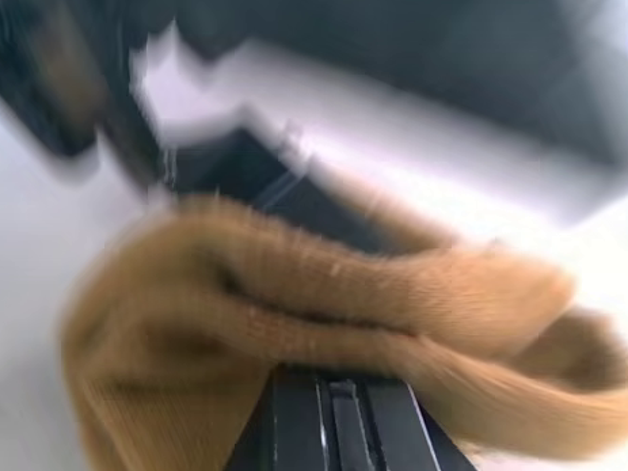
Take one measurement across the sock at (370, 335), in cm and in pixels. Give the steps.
True span: about 8.5 cm
Edges: (88, 458), (543, 261)
Apparent span = sqrt((543 - 88)^2 + (458 - 261)^2) = 496 px
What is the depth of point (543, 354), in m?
0.095
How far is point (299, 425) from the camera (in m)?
0.067
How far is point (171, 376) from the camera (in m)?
0.088
